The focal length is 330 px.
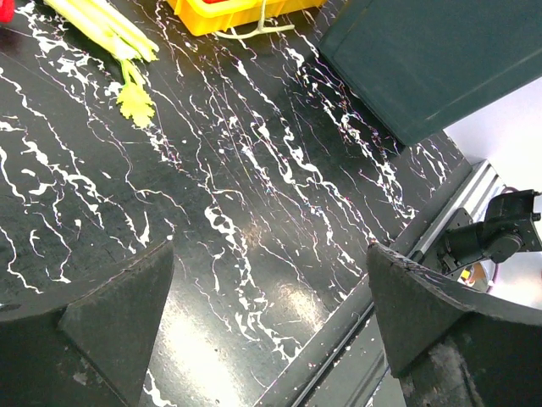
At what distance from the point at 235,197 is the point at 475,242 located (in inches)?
15.37

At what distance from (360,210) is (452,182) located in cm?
28.5

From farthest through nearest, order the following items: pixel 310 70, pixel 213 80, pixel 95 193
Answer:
1. pixel 310 70
2. pixel 213 80
3. pixel 95 193

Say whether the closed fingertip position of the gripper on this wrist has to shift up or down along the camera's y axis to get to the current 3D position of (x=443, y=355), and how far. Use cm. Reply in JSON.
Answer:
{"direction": "down", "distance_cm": 1.8}

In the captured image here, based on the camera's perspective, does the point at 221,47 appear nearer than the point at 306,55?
Yes

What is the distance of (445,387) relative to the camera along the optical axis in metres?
0.080

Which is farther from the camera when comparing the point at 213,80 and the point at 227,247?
the point at 213,80

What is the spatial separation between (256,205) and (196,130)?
0.410ft

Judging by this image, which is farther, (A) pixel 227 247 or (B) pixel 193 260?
(A) pixel 227 247

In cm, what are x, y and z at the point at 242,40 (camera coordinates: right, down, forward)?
(-4.7, -26.7, 52.7)

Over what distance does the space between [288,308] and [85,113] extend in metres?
0.325

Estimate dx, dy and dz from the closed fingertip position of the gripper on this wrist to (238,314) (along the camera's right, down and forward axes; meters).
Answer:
(-0.036, 0.101, 0.219)

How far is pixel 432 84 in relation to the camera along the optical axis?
51.5 centimetres

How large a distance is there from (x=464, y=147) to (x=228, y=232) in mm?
633

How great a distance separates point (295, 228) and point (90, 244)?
243 mm

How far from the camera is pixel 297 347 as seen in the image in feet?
1.271

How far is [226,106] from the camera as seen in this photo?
18.29 inches

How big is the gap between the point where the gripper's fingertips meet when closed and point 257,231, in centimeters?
26.8

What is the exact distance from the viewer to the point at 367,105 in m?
0.612

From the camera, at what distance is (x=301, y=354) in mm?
389

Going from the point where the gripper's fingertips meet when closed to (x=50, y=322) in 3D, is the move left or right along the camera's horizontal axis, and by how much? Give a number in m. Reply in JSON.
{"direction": "left", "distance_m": 0.044}

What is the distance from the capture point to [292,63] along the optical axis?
0.564 meters

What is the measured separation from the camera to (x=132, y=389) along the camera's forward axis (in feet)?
0.353

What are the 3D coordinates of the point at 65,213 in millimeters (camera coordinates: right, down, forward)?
(-204, 7, 323)

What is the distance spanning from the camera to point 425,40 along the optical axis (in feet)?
1.577

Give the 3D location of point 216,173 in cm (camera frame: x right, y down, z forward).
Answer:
(-7.1, -4.2, 41.9)

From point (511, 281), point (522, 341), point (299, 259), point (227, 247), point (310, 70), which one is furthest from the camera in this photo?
point (511, 281)
